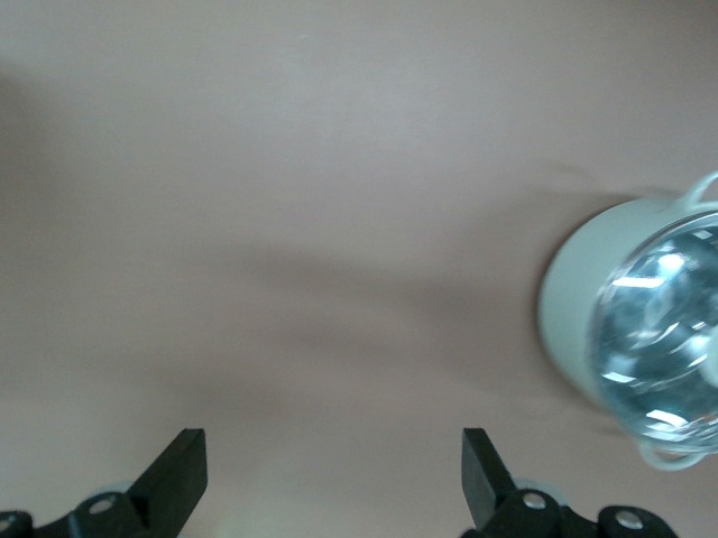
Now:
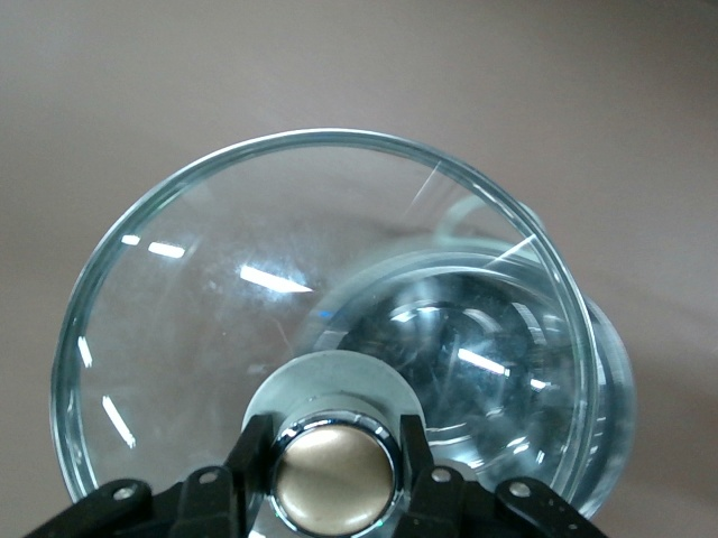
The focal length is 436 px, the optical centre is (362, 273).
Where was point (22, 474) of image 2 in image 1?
[316, 427]
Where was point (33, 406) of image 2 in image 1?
[320, 375]
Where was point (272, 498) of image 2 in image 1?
moved
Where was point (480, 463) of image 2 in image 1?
out of view
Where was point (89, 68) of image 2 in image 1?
[349, 100]
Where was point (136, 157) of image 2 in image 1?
[391, 167]
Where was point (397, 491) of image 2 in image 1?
moved
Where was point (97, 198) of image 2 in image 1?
[361, 205]
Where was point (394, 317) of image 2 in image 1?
out of view
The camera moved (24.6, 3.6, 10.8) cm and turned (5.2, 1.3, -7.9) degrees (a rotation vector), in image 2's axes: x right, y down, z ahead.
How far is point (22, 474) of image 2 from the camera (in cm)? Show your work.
Same point in image 1: (316, 427)
Lens distortion: small
Without the rotation = (316, 427) rotated by (-5.2, -1.3, 7.9) degrees = (280, 465)
Disparity in x = 280 − 22 = 258 px
Pixels from centre = 280 − 362 = -82 px
Depth = (focal length × move right − pixels from centre × move ahead) / disparity = (436 × 24.6 − (-82) × 10.8) / 258 = (10725.6 − (-885.6)) / 258 = 11611.2 / 258 = 45.0 cm
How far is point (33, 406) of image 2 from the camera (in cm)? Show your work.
Same point in image 1: (320, 375)
Lens distortion: small
Without the rotation = (320, 375) rotated by (-5.2, -1.3, 7.9) degrees = (292, 410)
Disparity in x = 292 − 33 = 259 px
Pixels from centre = 292 − 362 = -70 px
Depth = (focal length × move right − pixels from centre × move ahead) / disparity = (436 × 24.6 − (-70) × 10.8) / 259 = (10725.6 − (-756)) / 259 = 11481.6 / 259 = 44.3 cm
